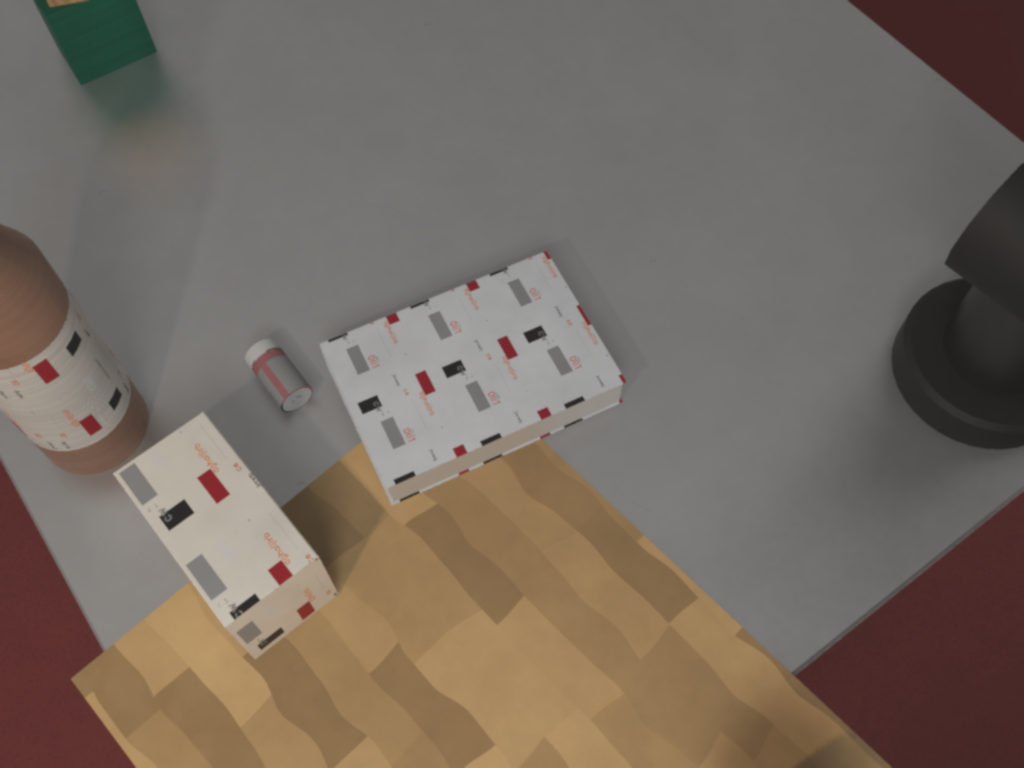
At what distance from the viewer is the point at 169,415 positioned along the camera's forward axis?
756 mm

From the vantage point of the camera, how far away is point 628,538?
708 millimetres

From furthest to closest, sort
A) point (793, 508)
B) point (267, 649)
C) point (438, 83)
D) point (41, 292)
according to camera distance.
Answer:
point (438, 83) → point (793, 508) → point (267, 649) → point (41, 292)

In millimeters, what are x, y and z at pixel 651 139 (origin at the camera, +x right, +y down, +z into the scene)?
(116, -203, 872)

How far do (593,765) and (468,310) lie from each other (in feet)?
1.045

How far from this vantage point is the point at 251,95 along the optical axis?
0.899 m

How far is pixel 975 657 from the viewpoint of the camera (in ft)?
4.451

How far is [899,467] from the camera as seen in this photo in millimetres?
731

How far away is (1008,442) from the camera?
722 mm

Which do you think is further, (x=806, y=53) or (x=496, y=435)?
(x=806, y=53)

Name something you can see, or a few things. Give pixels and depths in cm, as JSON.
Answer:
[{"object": "battery", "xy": [278, 375], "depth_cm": 74.1}]

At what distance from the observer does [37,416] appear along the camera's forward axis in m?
0.654

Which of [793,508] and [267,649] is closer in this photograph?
[267,649]

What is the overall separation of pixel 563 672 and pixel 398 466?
17.1 centimetres

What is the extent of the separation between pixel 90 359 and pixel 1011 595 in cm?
122.0

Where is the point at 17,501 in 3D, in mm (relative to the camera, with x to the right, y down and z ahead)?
(-692, 164, 1472)

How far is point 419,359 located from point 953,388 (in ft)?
1.208

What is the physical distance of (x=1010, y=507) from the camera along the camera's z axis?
1452mm
